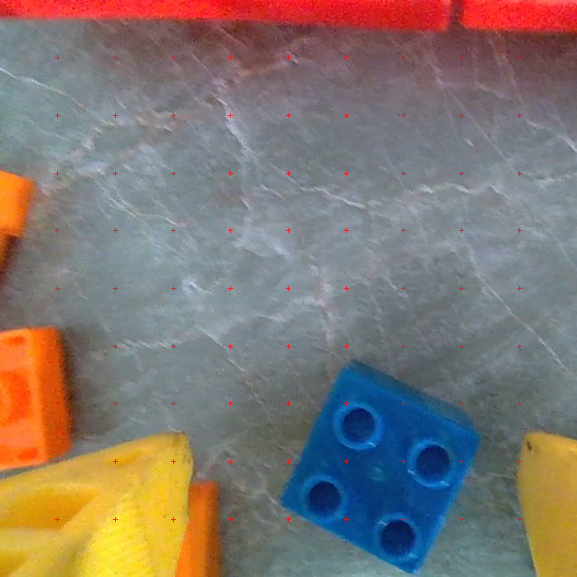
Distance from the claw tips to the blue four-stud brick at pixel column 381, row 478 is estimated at 0.8 centimetres.
